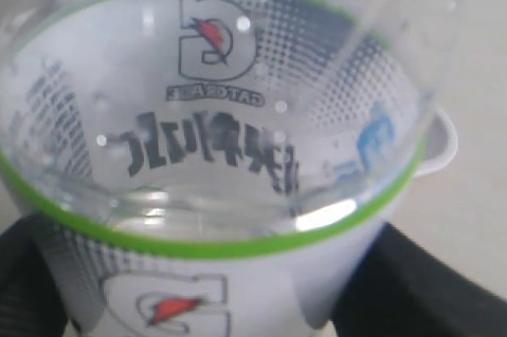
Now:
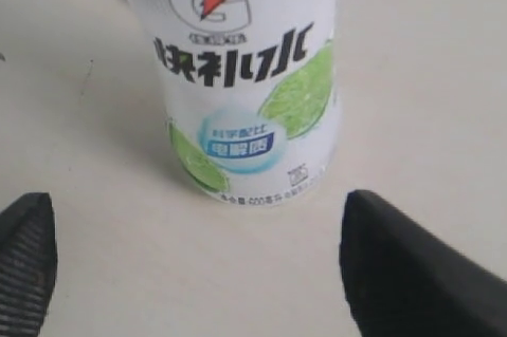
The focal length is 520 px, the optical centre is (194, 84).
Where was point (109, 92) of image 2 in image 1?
hidden
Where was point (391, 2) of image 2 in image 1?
hidden
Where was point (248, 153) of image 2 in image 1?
out of view
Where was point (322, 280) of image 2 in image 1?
out of view
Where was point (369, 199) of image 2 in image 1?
on the gripper
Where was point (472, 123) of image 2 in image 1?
out of view
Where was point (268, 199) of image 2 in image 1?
out of view
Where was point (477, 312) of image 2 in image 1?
on the gripper
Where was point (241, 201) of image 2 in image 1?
out of view
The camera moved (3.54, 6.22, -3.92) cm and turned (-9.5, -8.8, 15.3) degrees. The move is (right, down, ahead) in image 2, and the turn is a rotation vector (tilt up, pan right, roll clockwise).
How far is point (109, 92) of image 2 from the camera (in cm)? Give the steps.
Match in image 1: hidden, so can't triangulate
Depth ≈ 25.5 cm
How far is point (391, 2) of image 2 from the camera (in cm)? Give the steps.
Match in image 1: hidden, so can't triangulate
Depth ≈ 25.8 cm
